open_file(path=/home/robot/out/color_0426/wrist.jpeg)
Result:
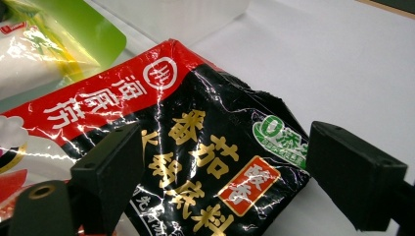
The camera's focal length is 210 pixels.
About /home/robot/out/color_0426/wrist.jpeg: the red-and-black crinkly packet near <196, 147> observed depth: 12.0 centimetres.
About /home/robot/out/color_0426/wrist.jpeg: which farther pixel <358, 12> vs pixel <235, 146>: Pixel <358, 12>.
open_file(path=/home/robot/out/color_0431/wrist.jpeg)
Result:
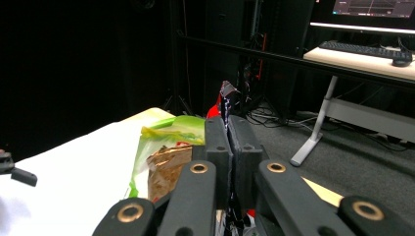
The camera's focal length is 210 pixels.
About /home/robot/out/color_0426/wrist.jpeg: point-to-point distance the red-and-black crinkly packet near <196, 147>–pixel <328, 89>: 14.3 centimetres.
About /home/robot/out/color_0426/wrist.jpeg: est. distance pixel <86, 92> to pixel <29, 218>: 9.8 centimetres.
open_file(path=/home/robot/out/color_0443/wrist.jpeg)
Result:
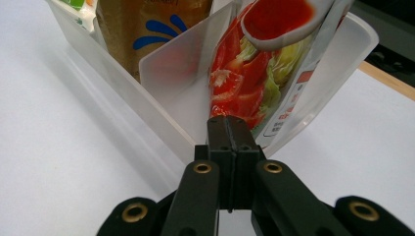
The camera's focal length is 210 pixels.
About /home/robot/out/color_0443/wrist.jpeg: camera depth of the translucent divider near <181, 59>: 16.4 centimetres.
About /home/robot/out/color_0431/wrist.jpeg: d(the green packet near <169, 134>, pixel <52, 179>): 31.7 centimetres.
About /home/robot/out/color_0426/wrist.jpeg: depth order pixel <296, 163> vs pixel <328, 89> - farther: Pixel <328, 89>.
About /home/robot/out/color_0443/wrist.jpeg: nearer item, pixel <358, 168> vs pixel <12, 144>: Pixel <12, 144>.
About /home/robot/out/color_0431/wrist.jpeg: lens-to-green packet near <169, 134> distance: 29.5 centimetres.
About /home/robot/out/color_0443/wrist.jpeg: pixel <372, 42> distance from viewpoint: 13.7 centimetres.
